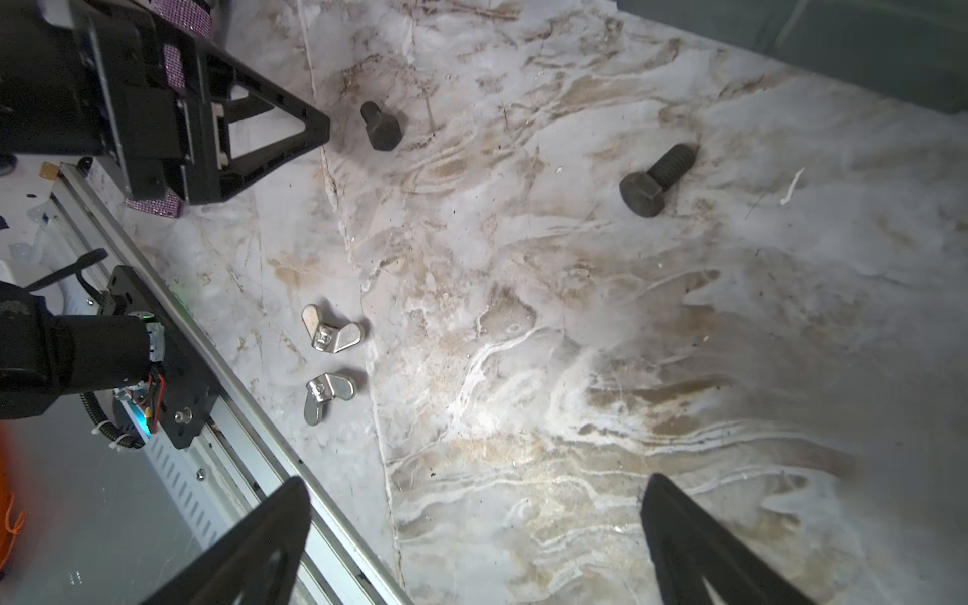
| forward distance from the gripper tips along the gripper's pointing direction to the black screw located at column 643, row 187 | 0.107 m |
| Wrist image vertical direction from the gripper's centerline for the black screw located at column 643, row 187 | up |
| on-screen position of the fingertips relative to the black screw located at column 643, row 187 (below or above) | below |
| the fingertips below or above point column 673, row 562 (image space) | above |
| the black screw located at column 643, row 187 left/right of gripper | right |
